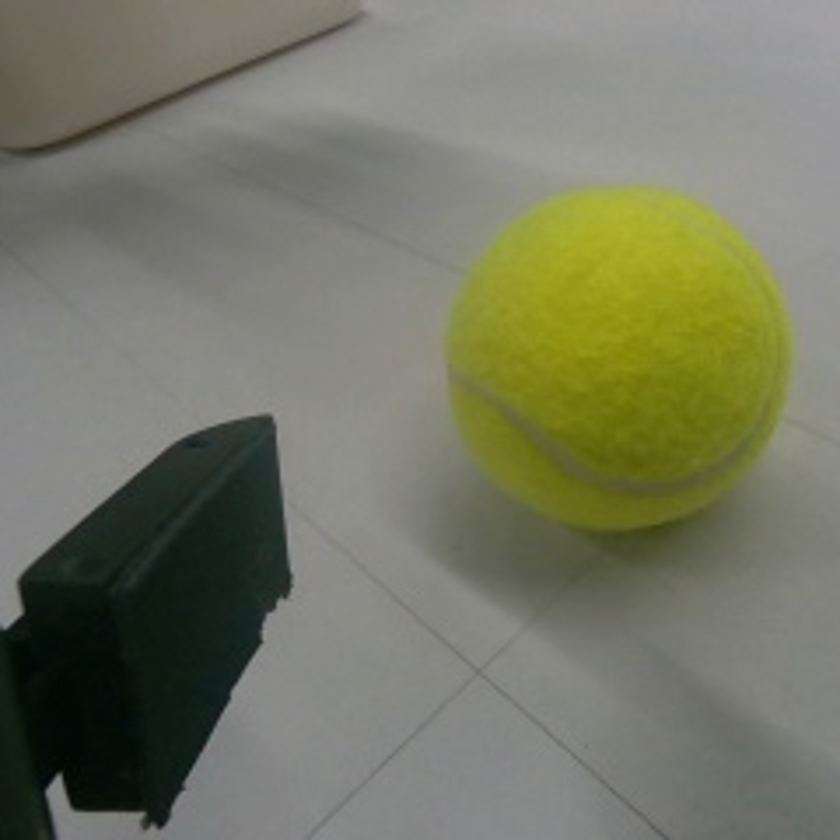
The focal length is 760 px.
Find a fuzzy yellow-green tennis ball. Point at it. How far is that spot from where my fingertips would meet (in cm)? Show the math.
Where the fingertips would meet: pixel (580, 463), depth ≈ 11.2 cm
Fuzzy yellow-green tennis ball: pixel (617, 348), depth ≈ 12.1 cm
Forward = object depth - fingertip depth = 12.1 - 11.2 = 0.9 cm
Right of the fingertips ≈ 0.7 cm
Down from the fingertips ≈ -1.8 cm
Distance = sqrt(forward^2 + right^2 + down^2) = sqrt(0.9^2 + 0.7^2 + (-1.8)^2) = 2.1 cm
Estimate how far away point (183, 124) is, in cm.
37.7
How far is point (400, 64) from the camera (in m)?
0.402
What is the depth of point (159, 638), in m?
0.068
